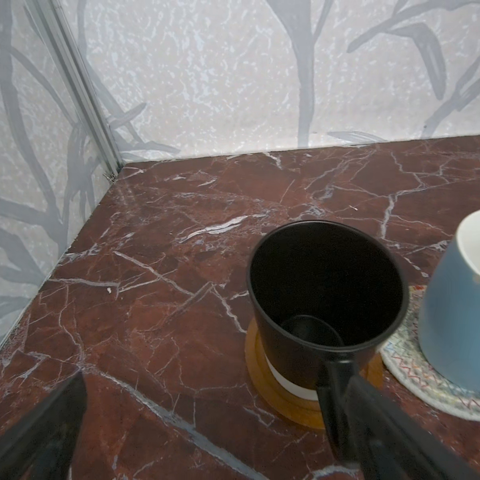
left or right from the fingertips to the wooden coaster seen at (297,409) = right
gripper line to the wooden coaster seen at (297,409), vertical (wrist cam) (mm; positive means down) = 108
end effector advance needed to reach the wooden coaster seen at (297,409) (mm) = 65
